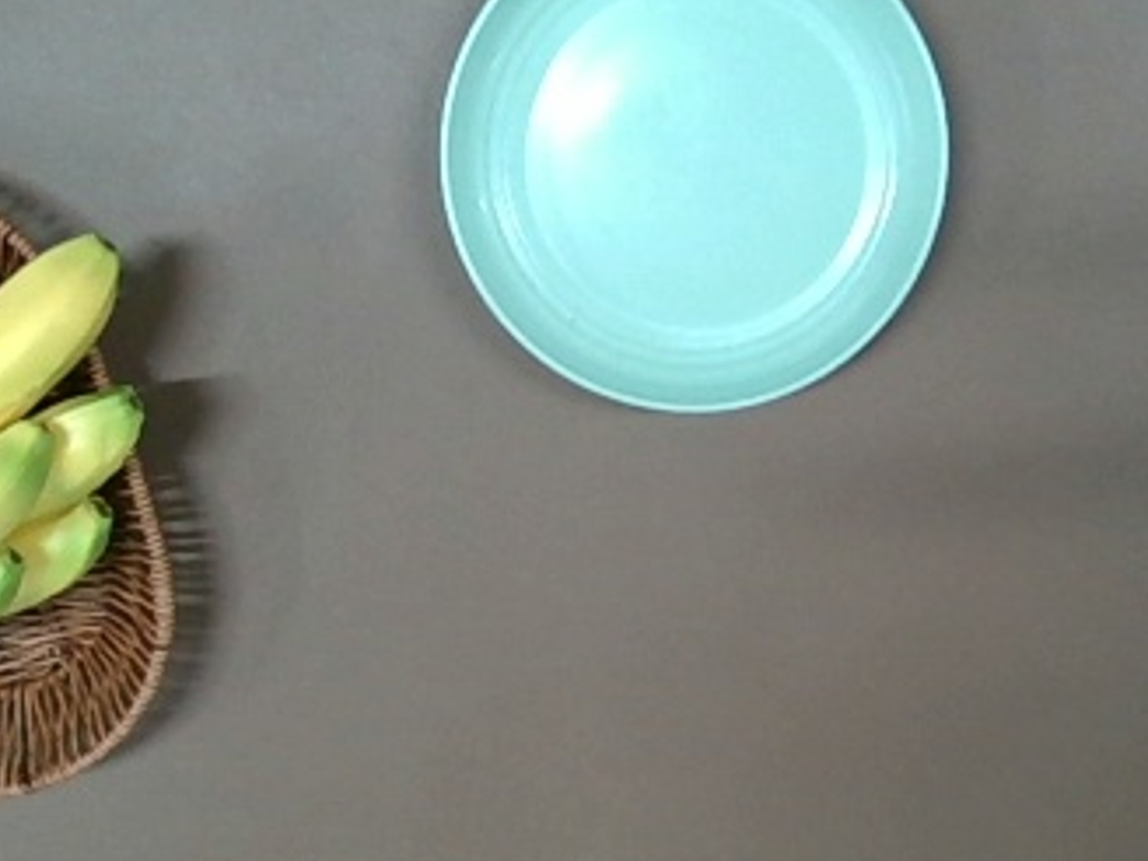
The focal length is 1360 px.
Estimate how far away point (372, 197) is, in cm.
56.0
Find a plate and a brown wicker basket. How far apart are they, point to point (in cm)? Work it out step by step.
Plate: pixel (698, 145), depth ≈ 54.7 cm
Brown wicker basket: pixel (5, 715), depth ≈ 60.6 cm
Difference in the image plane ≈ 39.4 cm
Depth difference = 60.6 - 54.7 = 5.9 cm
Distance = sqrt(difference in the image plane^2 + depth difference^2) = sqrt(39.4^2 + 5.9^2) = 39.8 cm
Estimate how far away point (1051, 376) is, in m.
0.572
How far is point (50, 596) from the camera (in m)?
0.600
